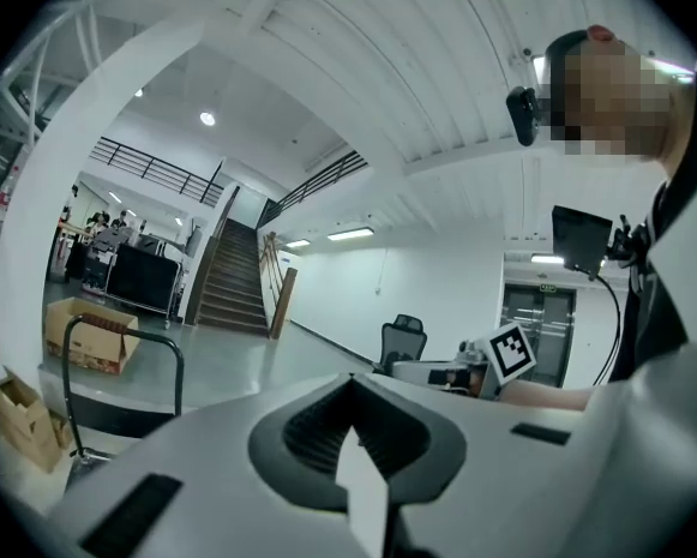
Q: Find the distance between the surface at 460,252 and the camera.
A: 2.40 m.
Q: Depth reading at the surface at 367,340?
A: Roughly 3.12 m.
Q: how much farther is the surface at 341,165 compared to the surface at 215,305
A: About 0.72 m further away.
